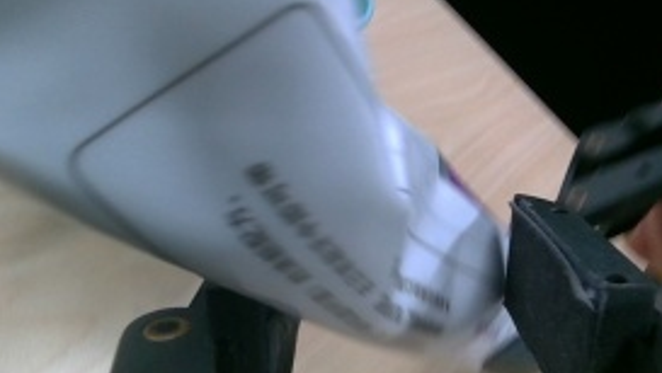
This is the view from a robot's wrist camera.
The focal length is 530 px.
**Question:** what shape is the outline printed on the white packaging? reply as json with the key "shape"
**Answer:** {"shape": "rounded rectangle"}

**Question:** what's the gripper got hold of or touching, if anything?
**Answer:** a white item with dark printing

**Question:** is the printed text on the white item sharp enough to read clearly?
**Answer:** no, the text is too blurry to read clearly.

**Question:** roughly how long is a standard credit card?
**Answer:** a standard credit card is about 8.6 cm long.

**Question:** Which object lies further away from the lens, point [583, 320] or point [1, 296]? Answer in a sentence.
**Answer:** It's point [1, 296].

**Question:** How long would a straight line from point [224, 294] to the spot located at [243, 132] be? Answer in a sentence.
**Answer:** It's about 2.9cm.

